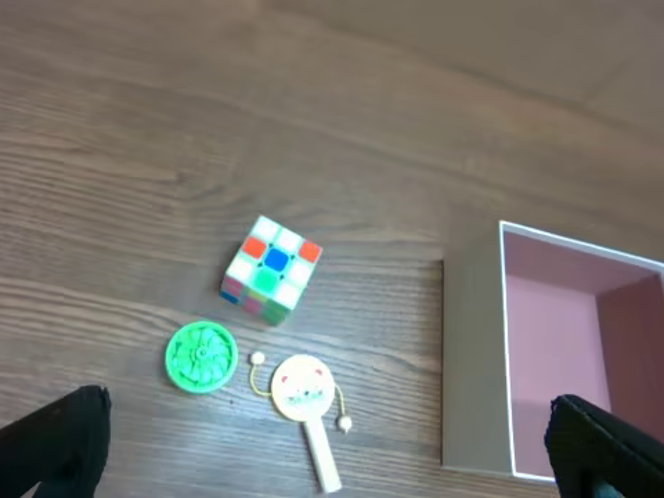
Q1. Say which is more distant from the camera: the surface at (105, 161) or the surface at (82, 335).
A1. The surface at (105, 161) is the farther one.

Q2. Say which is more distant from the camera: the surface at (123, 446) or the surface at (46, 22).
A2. The surface at (46, 22) is the farther one.

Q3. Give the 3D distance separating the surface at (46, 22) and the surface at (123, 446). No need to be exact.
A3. Estimated: 0.38 meters.

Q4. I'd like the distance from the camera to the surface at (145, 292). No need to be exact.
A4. The depth is 0.35 meters.

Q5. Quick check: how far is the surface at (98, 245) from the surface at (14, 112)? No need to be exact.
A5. Just about 0.14 meters.

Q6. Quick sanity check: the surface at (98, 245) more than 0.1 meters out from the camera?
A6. yes

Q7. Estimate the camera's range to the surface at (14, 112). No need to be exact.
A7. Roughly 0.38 meters from the viewpoint.

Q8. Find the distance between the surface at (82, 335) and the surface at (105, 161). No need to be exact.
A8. They're about 0.15 meters apart.

